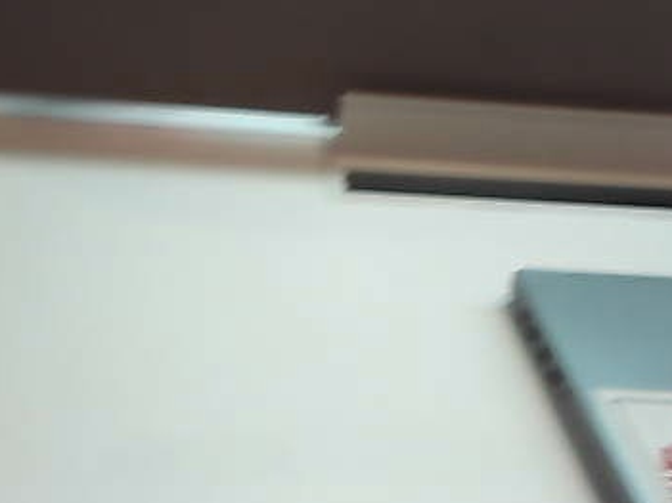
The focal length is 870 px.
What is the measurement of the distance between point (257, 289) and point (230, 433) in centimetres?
14.2

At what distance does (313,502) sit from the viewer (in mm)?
368

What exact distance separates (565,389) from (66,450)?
9.45 inches

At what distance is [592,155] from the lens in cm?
79.1

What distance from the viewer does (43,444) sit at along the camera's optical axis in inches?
15.17

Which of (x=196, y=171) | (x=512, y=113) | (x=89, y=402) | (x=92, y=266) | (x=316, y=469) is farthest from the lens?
(x=512, y=113)

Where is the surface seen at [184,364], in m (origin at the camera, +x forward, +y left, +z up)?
(0.450, 0.078, -0.058)

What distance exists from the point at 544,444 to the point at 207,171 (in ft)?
1.27

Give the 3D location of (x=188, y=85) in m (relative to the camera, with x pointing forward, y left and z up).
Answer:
(0.770, 0.131, 0.148)

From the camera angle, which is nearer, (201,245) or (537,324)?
(537,324)

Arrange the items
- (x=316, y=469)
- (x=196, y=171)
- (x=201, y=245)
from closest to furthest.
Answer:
(x=316, y=469) < (x=201, y=245) < (x=196, y=171)

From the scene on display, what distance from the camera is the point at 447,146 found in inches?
30.51

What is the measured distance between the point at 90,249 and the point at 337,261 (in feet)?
0.52

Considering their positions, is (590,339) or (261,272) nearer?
(590,339)

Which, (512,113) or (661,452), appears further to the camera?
(512,113)

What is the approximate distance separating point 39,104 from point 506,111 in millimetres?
416

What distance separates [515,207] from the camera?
2.289 feet

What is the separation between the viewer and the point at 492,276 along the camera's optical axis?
579 millimetres

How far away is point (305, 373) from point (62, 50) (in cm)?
43.6

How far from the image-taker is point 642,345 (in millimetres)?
470

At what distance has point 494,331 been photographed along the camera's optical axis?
51.1cm

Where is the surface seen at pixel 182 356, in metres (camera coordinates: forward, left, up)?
(0.457, 0.080, -0.055)

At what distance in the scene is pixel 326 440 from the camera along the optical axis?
1.328ft
